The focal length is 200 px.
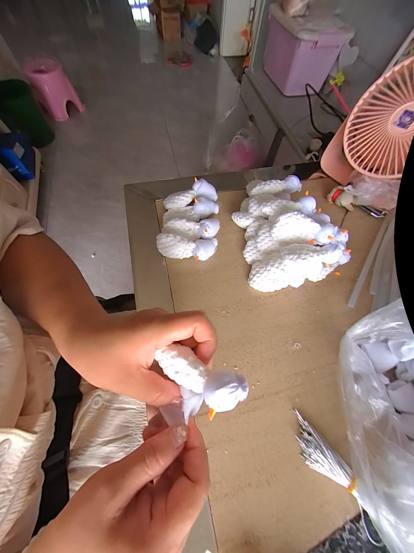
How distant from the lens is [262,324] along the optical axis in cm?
27.3

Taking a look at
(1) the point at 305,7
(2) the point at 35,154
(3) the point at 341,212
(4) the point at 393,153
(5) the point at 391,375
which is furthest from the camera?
(2) the point at 35,154

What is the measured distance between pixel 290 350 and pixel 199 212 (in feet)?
0.79

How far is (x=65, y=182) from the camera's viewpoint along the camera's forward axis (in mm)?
1398

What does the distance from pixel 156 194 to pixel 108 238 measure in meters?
0.96

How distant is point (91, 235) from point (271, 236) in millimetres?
1215

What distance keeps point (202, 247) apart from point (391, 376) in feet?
0.96

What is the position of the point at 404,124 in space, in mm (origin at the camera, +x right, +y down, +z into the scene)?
(288, -221, 291)

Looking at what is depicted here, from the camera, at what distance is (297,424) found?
226 millimetres

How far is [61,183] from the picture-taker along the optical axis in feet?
4.61

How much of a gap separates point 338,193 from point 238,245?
217mm

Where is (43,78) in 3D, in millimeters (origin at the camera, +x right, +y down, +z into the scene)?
(-1372, -1667, 1682)

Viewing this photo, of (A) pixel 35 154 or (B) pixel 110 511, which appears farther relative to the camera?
(A) pixel 35 154

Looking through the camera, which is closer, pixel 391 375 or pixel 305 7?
pixel 391 375

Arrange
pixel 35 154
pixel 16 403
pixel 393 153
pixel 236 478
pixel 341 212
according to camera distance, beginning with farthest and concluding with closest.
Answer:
pixel 35 154 → pixel 341 212 → pixel 393 153 → pixel 236 478 → pixel 16 403

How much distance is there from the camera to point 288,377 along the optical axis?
0.810 ft

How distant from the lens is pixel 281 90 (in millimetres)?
1071

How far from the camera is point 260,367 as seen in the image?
0.25 metres

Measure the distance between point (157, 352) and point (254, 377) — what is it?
5.55 inches

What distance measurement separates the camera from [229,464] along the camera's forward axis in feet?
0.69

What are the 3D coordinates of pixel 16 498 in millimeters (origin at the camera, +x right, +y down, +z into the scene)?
(-147, 172, 155)

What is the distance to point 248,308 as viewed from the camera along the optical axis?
11.10 inches

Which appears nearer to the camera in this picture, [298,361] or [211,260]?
[298,361]
